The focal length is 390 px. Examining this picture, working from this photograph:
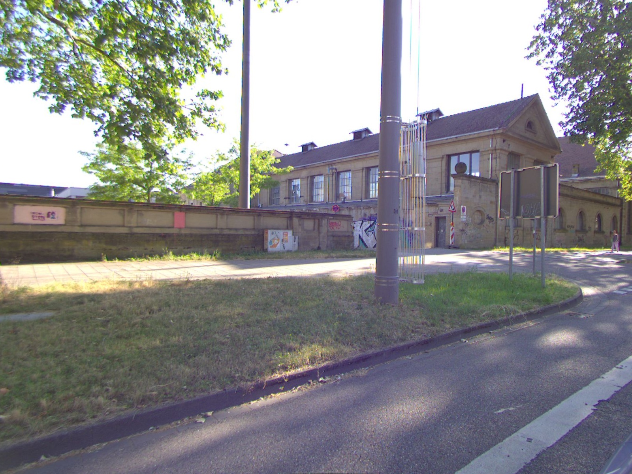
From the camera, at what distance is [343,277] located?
30.8 ft

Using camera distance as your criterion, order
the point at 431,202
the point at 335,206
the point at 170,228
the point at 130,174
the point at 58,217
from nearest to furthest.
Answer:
the point at 58,217 < the point at 170,228 < the point at 130,174 < the point at 431,202 < the point at 335,206

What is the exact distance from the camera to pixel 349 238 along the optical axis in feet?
59.7

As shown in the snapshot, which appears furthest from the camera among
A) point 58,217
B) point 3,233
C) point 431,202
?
point 431,202

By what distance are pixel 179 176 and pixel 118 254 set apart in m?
7.63

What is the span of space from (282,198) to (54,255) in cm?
3734

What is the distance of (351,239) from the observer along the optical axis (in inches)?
720

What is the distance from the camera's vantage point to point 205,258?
12.8 metres

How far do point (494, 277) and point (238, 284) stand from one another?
248 inches

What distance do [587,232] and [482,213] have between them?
61.6ft

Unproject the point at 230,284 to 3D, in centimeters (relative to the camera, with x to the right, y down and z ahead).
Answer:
(-176, 94, 826)

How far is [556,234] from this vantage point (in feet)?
106

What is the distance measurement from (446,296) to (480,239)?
19692 mm

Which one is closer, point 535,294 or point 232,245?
point 535,294

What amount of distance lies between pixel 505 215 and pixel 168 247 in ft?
34.2

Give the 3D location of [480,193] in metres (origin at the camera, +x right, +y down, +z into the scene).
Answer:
(10.75, -2.71, 25.07)

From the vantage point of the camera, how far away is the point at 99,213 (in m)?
12.1

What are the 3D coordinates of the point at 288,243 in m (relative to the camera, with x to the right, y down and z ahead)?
(-1.08, 0.23, 15.67)

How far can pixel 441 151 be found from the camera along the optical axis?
29.9 metres

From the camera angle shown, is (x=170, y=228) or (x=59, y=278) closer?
(x=59, y=278)

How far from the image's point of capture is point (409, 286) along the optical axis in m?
8.26

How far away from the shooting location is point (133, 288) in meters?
7.38

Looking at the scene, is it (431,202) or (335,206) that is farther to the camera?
(335,206)
